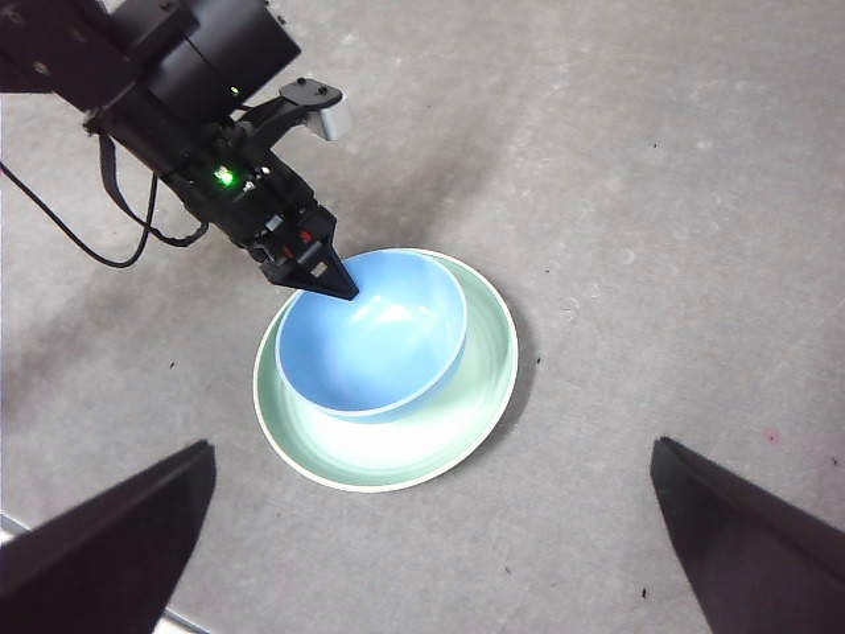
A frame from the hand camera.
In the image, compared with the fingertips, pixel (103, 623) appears lower.
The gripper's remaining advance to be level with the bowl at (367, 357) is 32 centimetres.
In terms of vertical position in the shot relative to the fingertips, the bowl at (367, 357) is further up.
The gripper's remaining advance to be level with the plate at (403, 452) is 25 centimetres.
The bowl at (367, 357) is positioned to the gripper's left.
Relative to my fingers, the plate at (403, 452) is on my left.
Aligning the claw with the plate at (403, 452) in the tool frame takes 2 centimetres left and 17 centimetres down.
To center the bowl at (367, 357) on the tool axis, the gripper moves 5 centimetres left and 13 centimetres down.
